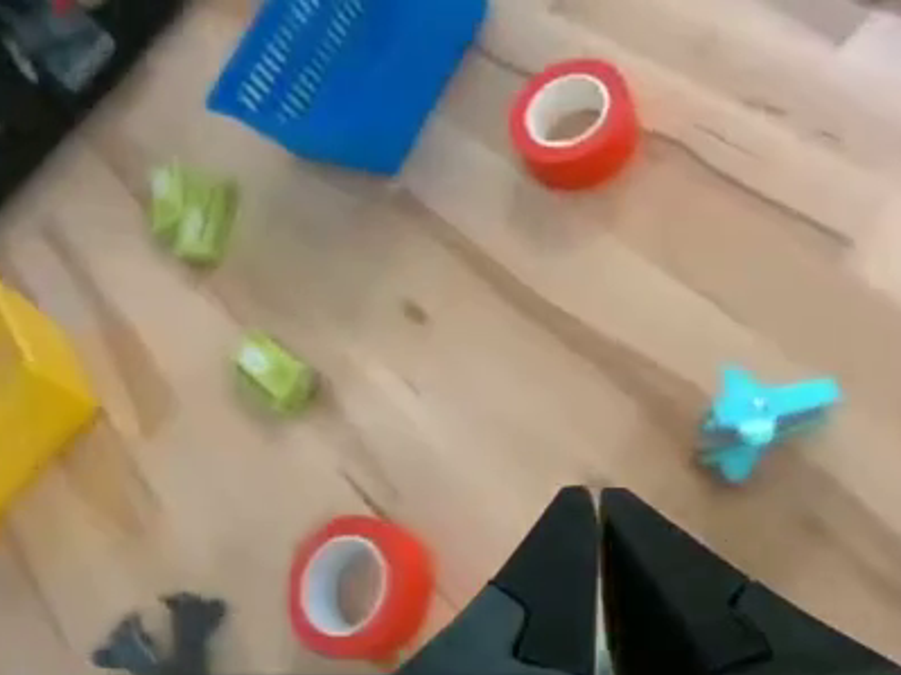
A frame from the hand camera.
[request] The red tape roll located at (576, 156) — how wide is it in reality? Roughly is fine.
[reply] I'd estimate 60 millimeters.
